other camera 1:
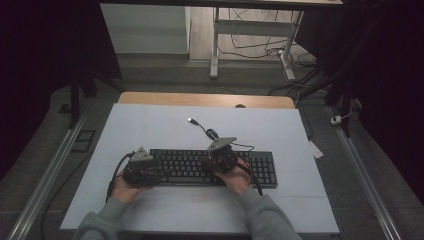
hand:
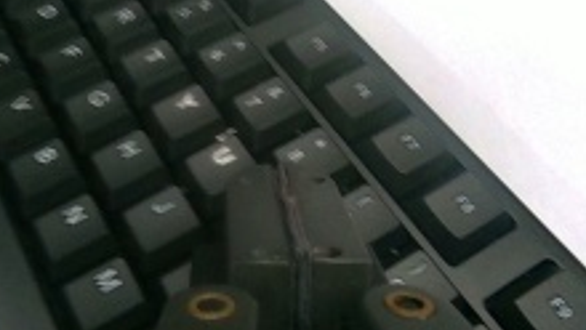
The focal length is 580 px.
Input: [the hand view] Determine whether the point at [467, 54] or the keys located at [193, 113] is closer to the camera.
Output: the keys located at [193, 113]
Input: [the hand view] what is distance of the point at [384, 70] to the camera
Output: 158 mm
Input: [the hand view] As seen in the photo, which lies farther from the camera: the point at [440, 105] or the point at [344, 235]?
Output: the point at [440, 105]
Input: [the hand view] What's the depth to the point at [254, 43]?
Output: 162 mm
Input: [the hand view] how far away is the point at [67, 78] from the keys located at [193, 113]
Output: 37 mm
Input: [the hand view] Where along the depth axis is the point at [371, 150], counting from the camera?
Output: 143 mm
